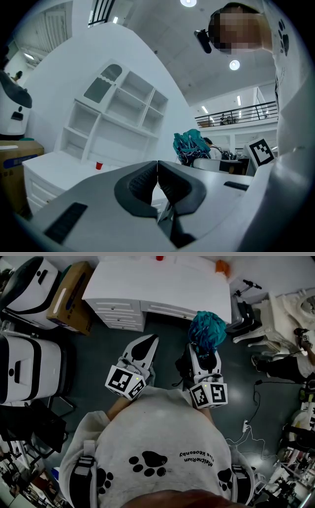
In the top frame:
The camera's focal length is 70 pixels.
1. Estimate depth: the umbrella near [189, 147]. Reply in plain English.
Close to 0.18 m.
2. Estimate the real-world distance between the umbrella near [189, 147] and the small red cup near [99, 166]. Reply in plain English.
My estimate is 0.80 m.
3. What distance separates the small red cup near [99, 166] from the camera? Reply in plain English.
Approximately 0.55 m.
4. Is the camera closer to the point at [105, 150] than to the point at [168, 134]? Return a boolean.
True
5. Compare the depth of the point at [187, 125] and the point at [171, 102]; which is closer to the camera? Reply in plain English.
Should be the point at [171, 102].
